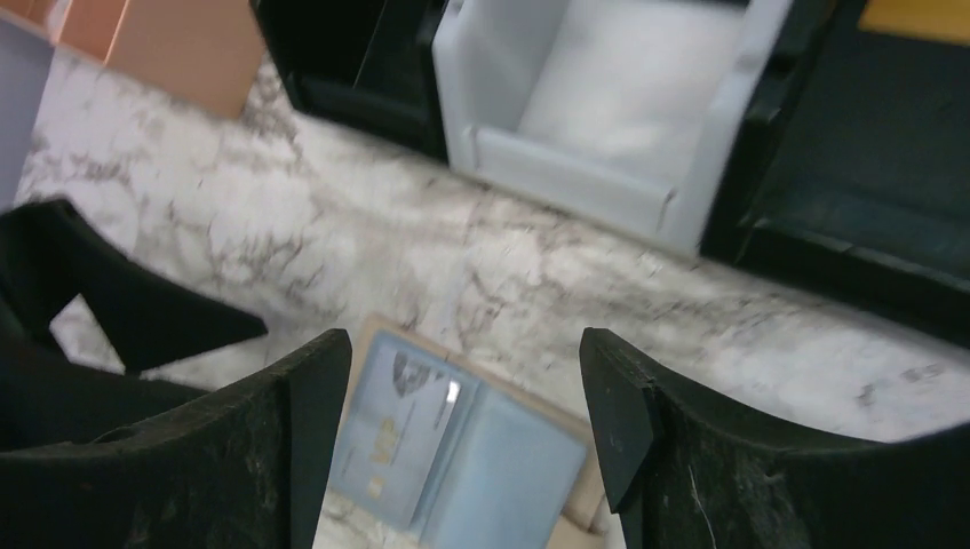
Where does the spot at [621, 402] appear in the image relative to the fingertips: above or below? Below.
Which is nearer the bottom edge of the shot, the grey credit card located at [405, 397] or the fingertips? The grey credit card located at [405, 397].
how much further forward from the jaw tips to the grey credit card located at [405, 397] 1.6 inches.
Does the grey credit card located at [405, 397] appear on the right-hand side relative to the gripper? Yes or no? No.
